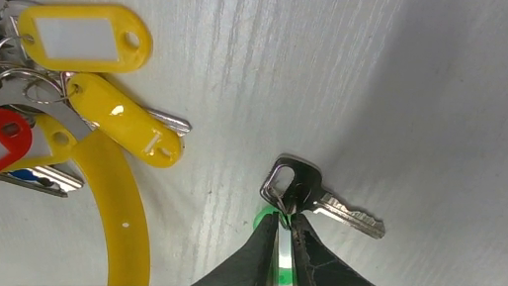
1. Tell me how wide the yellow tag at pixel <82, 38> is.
2.4 cm.
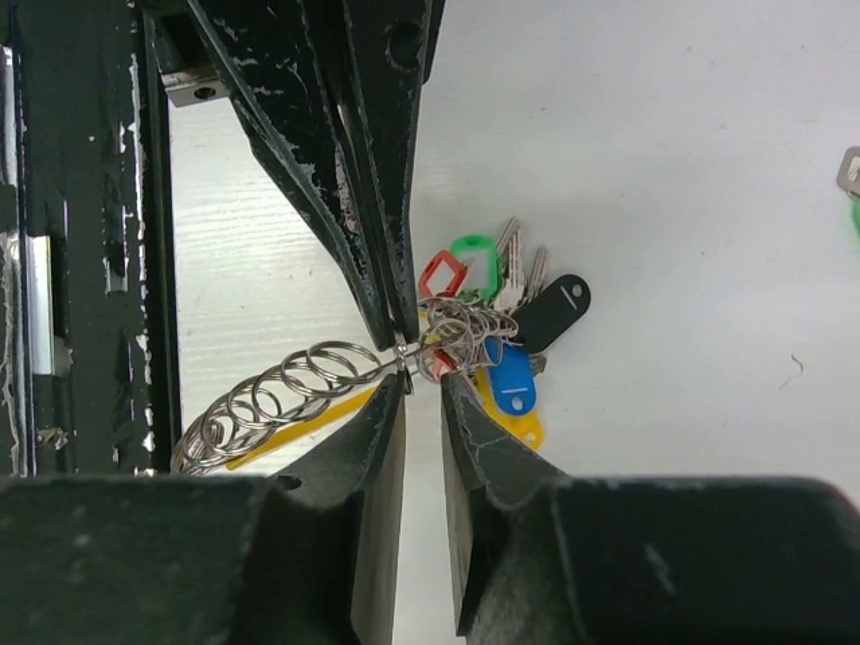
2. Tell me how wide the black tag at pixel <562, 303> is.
2.2 cm.
